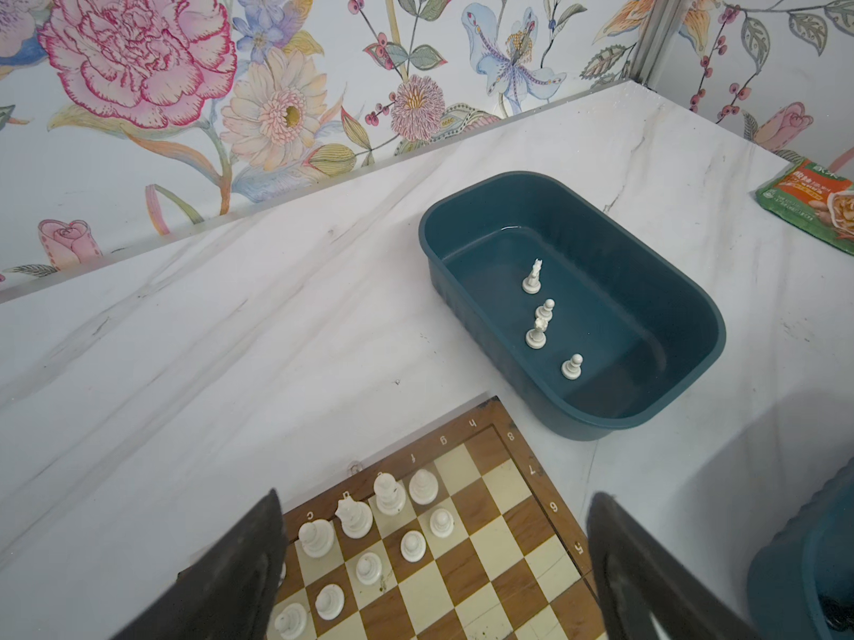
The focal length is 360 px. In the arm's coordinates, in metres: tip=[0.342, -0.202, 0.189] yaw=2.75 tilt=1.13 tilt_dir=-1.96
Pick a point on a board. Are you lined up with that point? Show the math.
Board: at (500, 581)
Spot straight below the gripper: (436, 572)
Error right in the picture ≈ 0.040 m
Error up in the picture ≈ -0.004 m
Picture right, in the arm's axes = (cos(yaw), sin(yaw)) = (cos(2.75), sin(2.75)) = (-0.924, 0.382)
Picture up, in the arm's axes = (-sin(yaw), cos(yaw)) = (-0.382, -0.924)
Move = error right × picture right + error up × picture up = 0.040 × (-0.924, 0.382) + (-0.004) × (-0.382, -0.924) = (-0.035, 0.019) m
Goal = tip + move = (0.342, -0.202) + (-0.035, 0.019) = (0.307, -0.183) m
Distance to move = √((-0.035)² + 0.019²) = 0.040 m
Lined up (within 0.02 m)? 0.040 ≥ 0.02, so no
